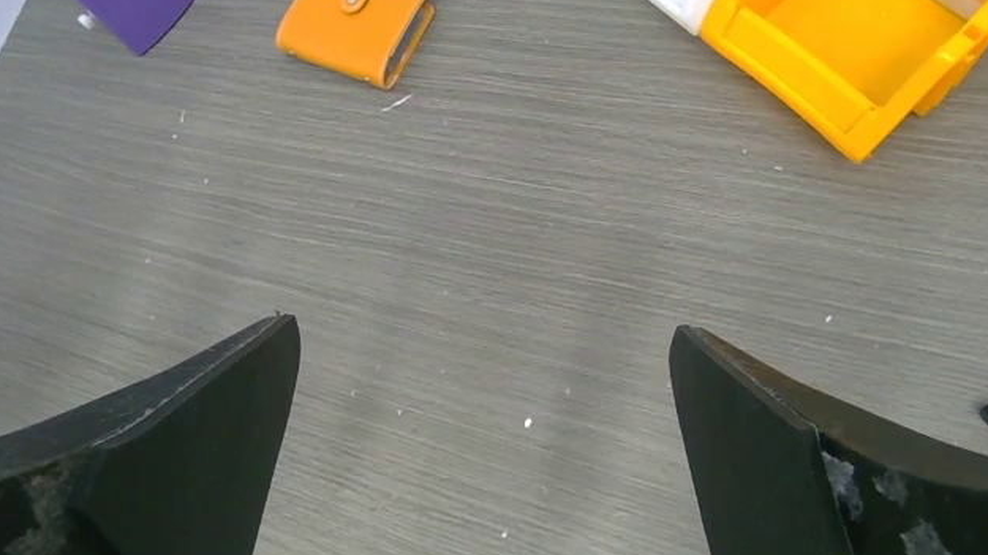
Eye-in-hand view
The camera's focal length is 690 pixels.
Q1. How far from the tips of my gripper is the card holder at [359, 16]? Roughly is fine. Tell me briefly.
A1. Distance from the fingertips to the card holder: 40cm.

